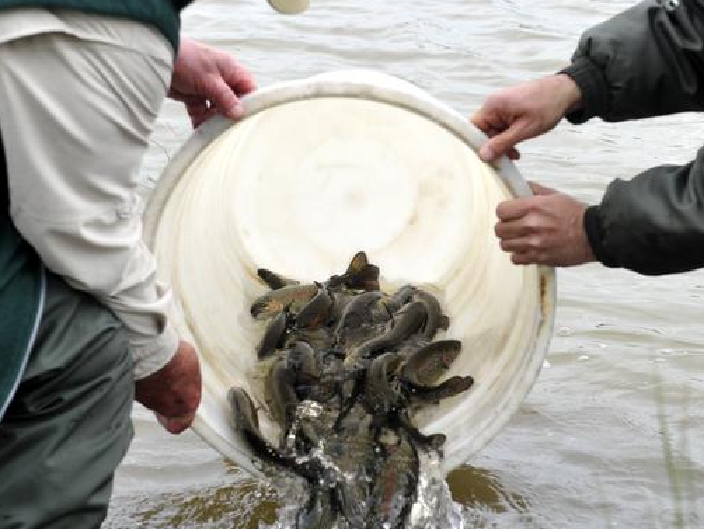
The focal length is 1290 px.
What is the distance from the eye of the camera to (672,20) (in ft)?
13.3

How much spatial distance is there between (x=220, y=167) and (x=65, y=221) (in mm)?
1939

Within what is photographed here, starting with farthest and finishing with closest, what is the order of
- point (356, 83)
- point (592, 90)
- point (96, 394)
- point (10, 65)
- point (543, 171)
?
point (543, 171) → point (592, 90) → point (356, 83) → point (96, 394) → point (10, 65)

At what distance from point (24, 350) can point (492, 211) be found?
2098 millimetres

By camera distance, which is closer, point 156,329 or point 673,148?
point 156,329

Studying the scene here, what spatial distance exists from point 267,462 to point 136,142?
4.85 feet

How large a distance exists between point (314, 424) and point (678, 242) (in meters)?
1.19

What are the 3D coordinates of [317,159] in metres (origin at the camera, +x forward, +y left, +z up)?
(4.54, 0.12, 0.37)

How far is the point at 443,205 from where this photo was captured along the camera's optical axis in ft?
14.8

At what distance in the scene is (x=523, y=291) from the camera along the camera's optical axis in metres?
4.03

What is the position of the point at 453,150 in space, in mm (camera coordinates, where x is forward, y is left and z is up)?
(4398, -345, 385)

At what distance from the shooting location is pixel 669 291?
592cm

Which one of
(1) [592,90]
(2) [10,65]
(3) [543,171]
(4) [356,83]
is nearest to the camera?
(2) [10,65]

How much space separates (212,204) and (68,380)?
1826mm

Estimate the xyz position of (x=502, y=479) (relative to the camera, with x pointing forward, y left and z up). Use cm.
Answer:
(428, -50, -71)

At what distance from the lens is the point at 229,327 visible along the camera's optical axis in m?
4.29

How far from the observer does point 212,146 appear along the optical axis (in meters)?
4.17

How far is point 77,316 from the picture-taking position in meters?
2.64

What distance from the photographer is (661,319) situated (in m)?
5.62

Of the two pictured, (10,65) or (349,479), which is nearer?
(10,65)

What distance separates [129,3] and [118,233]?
477mm

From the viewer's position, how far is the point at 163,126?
7617 mm

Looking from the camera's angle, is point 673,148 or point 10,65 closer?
point 10,65
